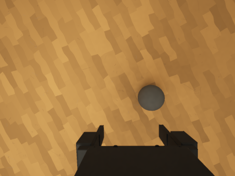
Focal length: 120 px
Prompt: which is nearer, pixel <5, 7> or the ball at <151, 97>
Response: The ball at <151, 97> is nearer.

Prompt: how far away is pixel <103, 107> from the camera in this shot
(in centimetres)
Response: Somewhere near 28.8cm.

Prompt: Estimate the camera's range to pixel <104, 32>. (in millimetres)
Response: About 277mm.

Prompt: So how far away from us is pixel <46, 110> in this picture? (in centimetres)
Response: Estimated at 29.5cm.

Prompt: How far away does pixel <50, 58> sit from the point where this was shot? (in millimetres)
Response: 287mm, roughly.

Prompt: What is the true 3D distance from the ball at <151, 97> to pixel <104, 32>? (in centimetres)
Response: Roughly 18.8cm.

